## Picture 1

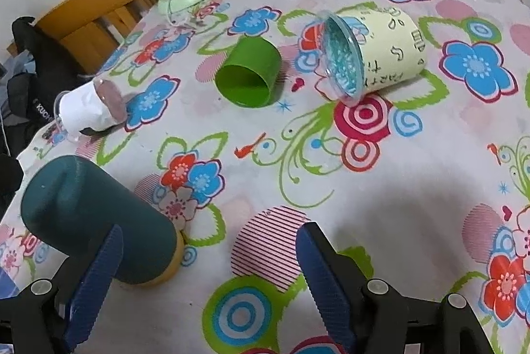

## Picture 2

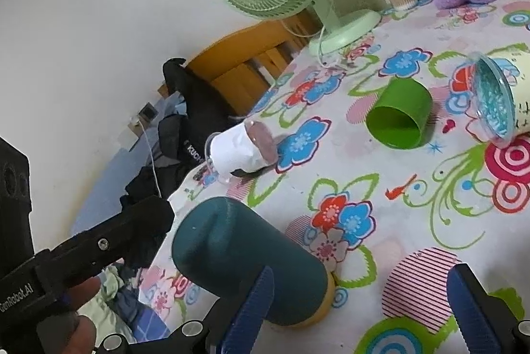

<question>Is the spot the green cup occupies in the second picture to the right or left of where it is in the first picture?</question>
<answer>right</answer>
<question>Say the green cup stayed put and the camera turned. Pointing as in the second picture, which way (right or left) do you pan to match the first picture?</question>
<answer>right</answer>
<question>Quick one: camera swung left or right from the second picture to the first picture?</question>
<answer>right</answer>
